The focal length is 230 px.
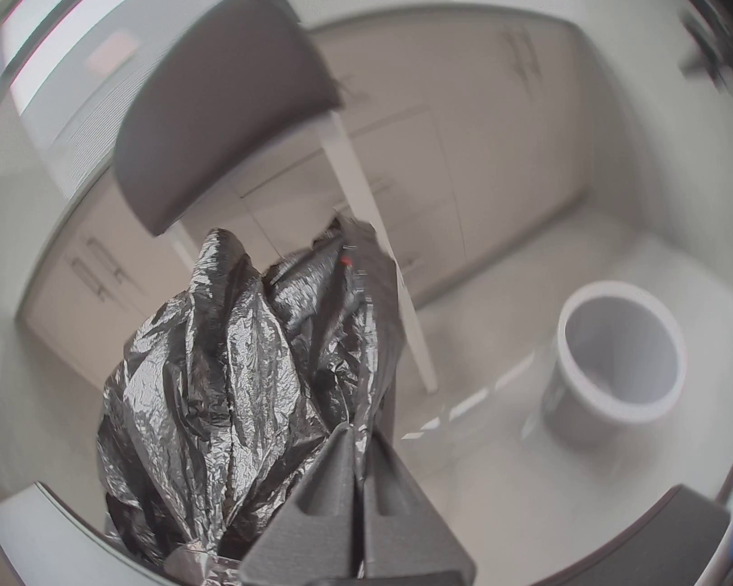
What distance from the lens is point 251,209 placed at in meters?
0.422

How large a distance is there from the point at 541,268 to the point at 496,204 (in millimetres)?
297

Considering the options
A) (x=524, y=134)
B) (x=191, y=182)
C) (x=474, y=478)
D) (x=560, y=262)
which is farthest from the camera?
(x=560, y=262)

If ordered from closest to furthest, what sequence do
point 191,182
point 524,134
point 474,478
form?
1. point 191,182
2. point 474,478
3. point 524,134

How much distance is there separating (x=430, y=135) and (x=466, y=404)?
62.7cm

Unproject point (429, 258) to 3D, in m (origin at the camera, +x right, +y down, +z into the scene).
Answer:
(0.174, -0.096, 0.635)

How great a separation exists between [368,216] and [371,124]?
0.275m

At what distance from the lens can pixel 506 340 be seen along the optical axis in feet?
1.916

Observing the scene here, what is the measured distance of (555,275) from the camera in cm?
66.3

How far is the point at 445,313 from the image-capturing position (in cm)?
74.0

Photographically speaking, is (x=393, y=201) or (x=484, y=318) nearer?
(x=393, y=201)

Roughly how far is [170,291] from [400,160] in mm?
588

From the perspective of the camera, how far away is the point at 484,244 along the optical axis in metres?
0.678

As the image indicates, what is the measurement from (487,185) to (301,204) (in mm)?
498

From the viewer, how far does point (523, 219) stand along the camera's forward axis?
688mm

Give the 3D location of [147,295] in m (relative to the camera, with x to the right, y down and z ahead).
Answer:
(-0.497, -0.002, 0.405)

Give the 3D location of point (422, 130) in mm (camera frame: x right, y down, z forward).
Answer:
(126, -359, 454)

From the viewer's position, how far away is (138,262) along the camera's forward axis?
0.367 meters

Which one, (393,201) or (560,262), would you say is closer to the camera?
(393,201)

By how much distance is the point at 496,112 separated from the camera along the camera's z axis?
0.478 m

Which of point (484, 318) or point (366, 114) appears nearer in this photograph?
point (366, 114)

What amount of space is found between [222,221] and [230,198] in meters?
0.051

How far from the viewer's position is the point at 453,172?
530 millimetres
